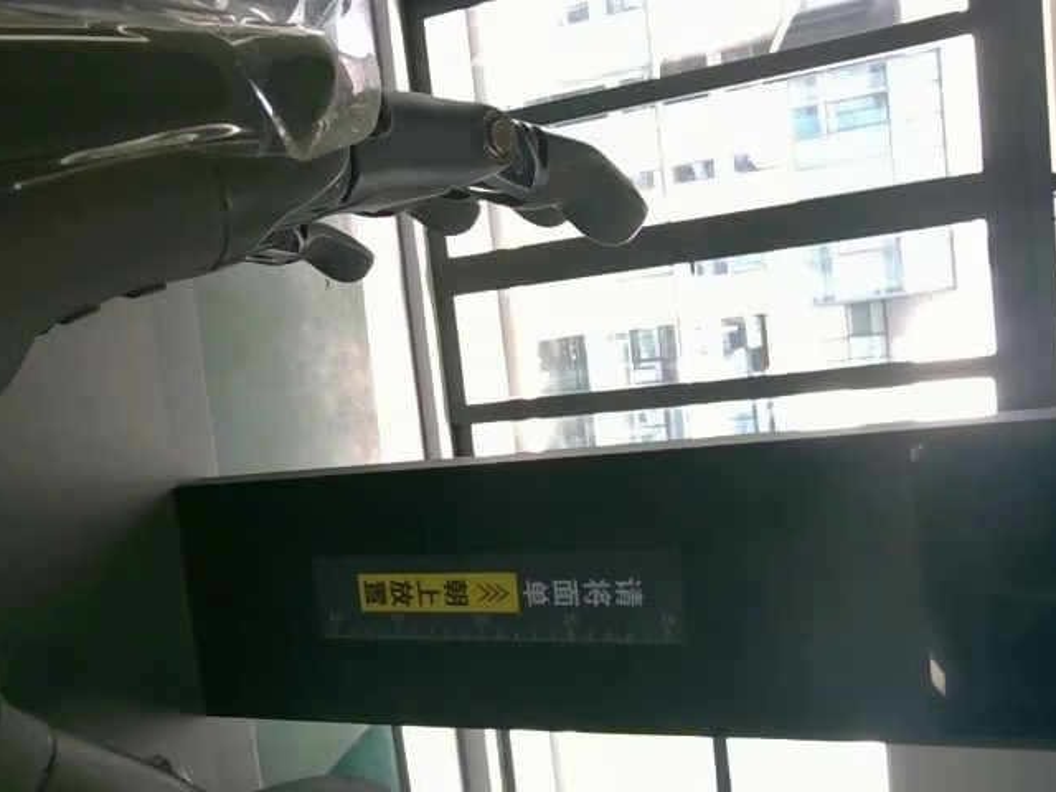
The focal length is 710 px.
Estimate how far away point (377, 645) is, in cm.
36.7
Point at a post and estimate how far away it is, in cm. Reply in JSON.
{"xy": [500, 596], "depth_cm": 34.2}
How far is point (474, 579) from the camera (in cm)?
34.6
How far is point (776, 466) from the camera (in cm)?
29.8
